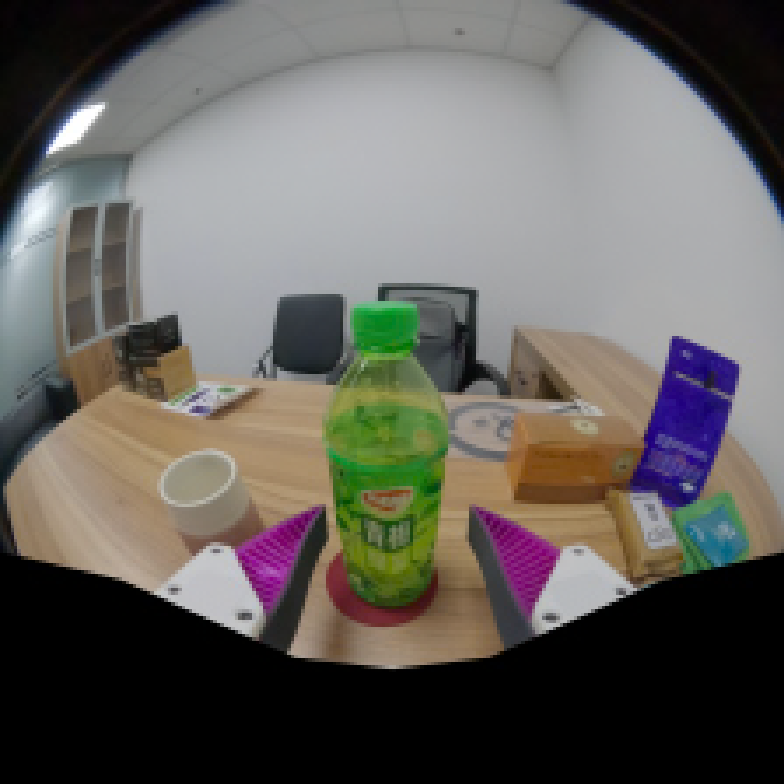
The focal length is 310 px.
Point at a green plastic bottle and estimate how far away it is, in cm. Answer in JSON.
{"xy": [386, 421], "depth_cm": 12.7}
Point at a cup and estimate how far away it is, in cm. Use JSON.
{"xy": [215, 512], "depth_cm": 17.9}
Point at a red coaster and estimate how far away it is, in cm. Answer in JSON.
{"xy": [337, 589], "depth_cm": 19.7}
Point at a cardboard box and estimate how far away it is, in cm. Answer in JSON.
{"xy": [554, 460], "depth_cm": 26.3}
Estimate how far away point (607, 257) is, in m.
1.04
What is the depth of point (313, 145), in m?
1.23
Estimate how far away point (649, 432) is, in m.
0.27
